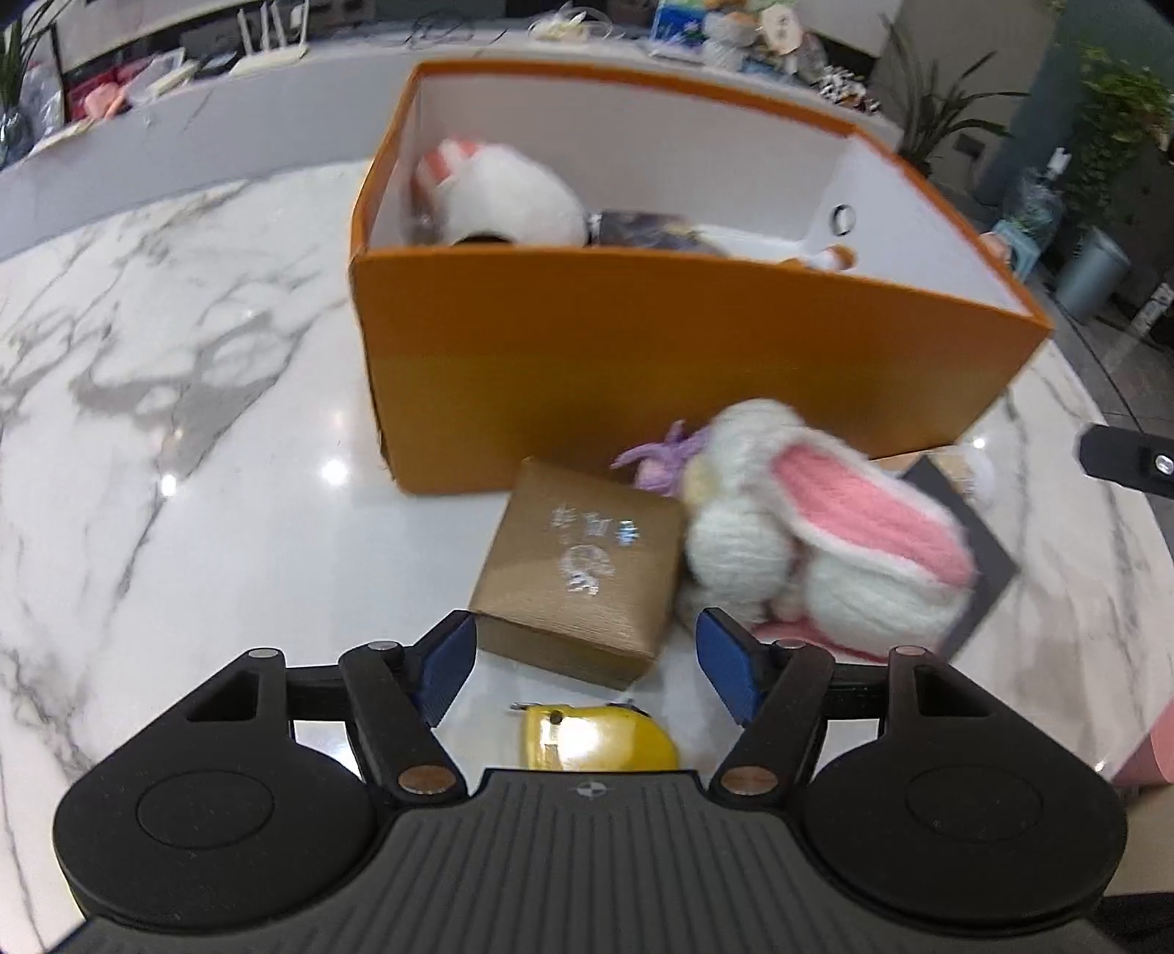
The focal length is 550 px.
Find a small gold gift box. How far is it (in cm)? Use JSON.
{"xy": [580, 566], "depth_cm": 16.2}
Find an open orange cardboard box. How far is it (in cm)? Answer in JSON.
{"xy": [660, 368], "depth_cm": 17.2}
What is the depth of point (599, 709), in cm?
16.3
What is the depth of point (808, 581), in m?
0.15
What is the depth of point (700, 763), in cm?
17.6
